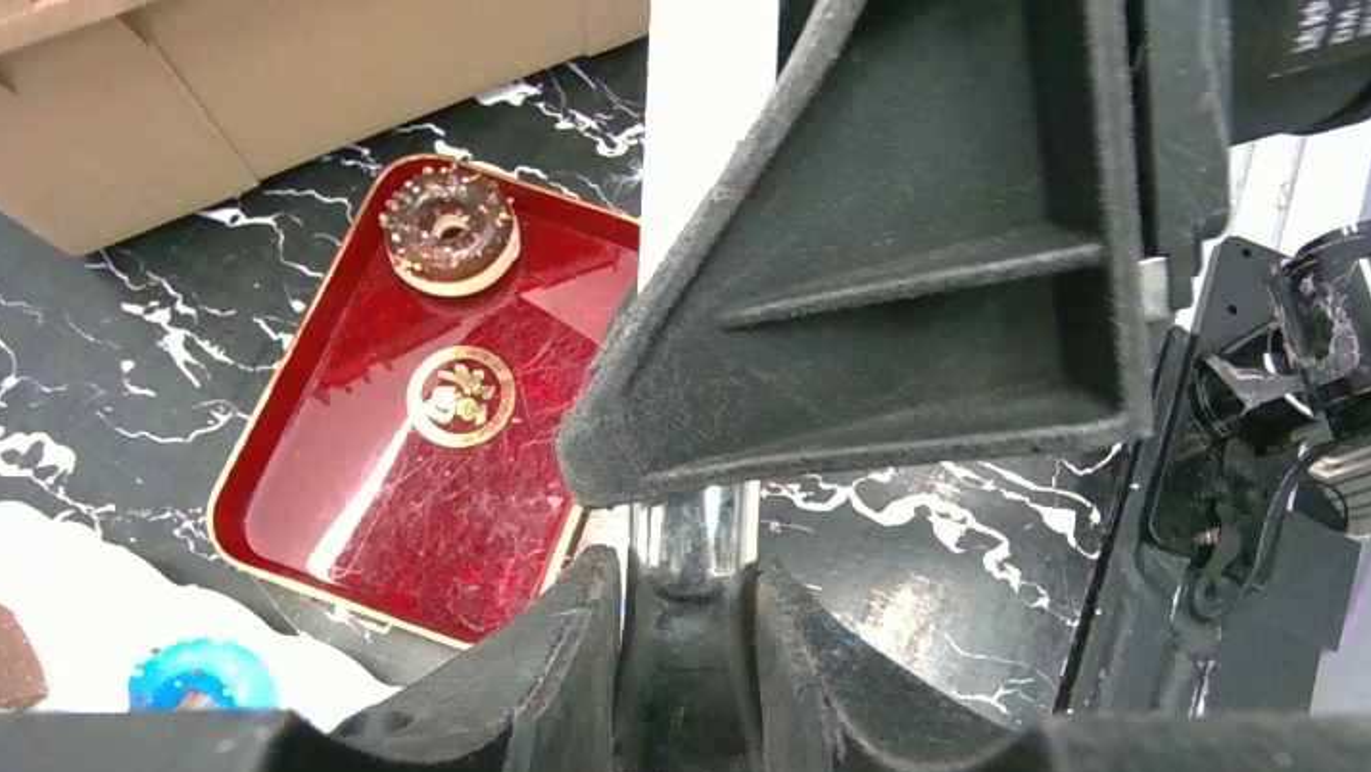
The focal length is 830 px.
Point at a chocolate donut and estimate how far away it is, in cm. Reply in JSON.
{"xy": [446, 219], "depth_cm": 44.2}
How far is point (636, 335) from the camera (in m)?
0.114
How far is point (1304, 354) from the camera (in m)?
0.360
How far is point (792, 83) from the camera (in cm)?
9.7
